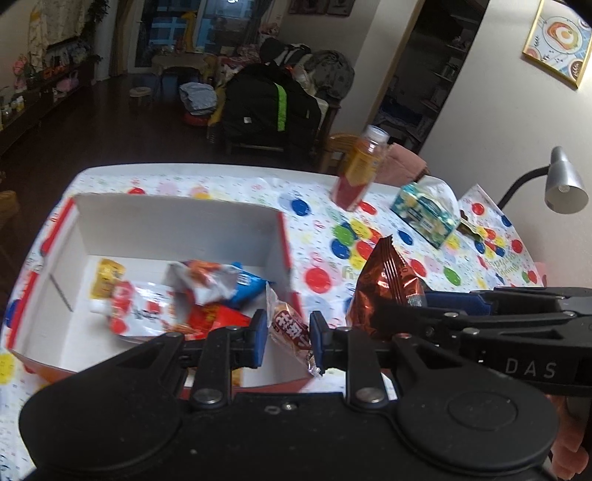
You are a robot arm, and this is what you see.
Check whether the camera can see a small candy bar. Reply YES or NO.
YES
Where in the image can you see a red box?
x=281, y=244
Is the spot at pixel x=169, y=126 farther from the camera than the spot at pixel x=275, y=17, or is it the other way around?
The spot at pixel x=275, y=17
